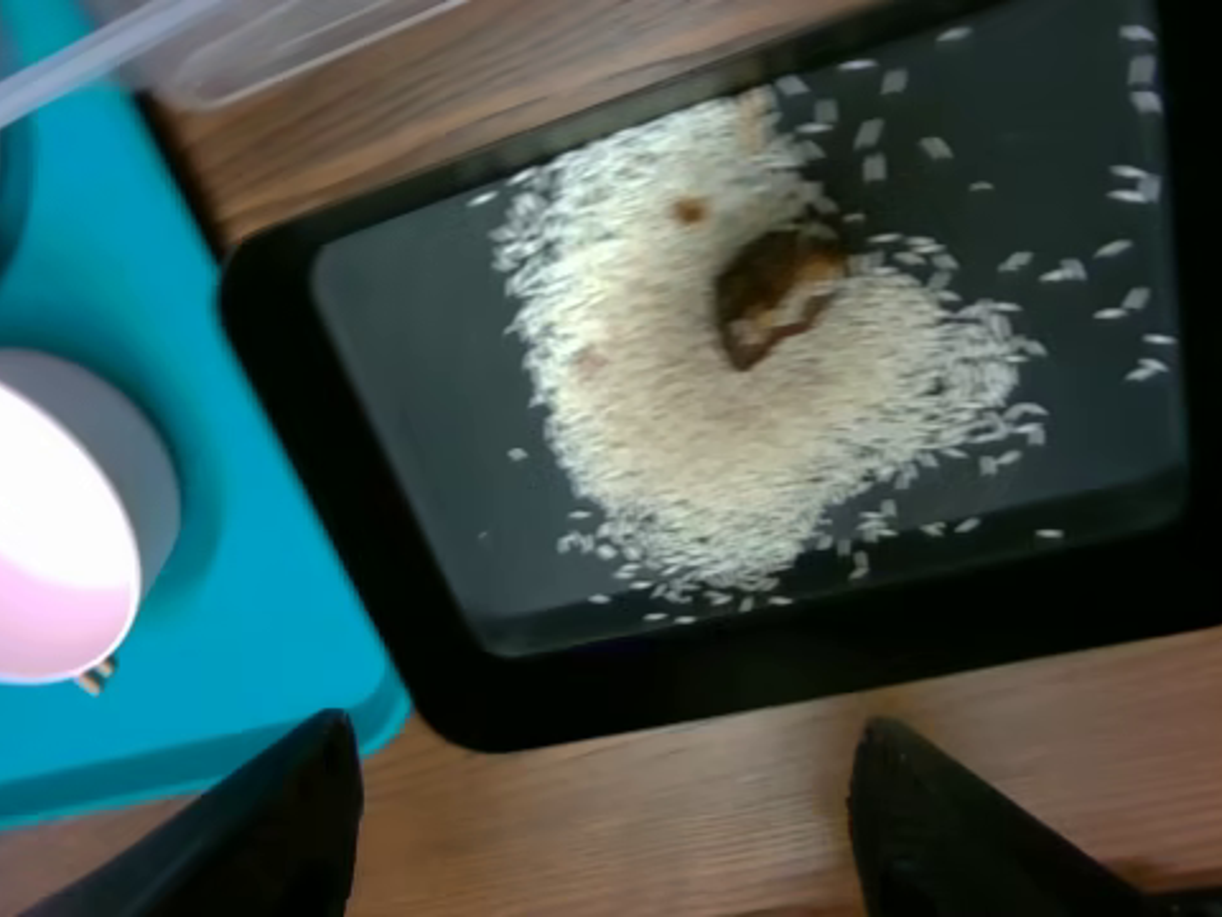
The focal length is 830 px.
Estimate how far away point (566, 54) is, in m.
0.230
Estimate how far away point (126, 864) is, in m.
0.061
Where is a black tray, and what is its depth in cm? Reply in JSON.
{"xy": [367, 306], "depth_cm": 26.5}
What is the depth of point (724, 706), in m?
0.274
